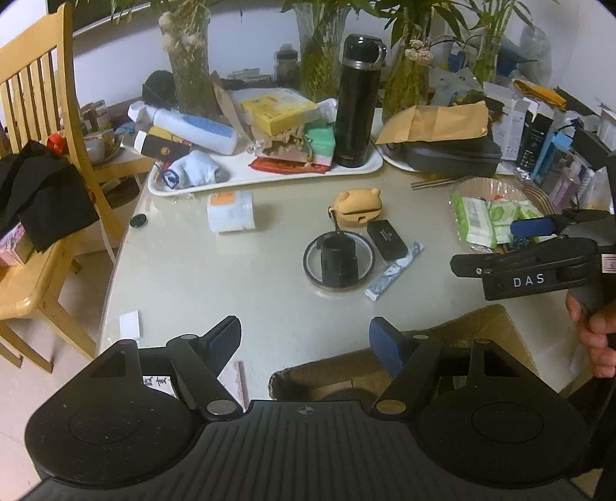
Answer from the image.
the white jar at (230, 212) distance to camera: 0.357 metres.
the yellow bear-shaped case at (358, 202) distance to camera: 0.371 metres.
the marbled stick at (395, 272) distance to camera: 0.345 metres.
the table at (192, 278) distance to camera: 0.344 metres.
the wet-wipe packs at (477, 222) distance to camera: 0.368 metres.
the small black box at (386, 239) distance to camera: 0.365 metres.
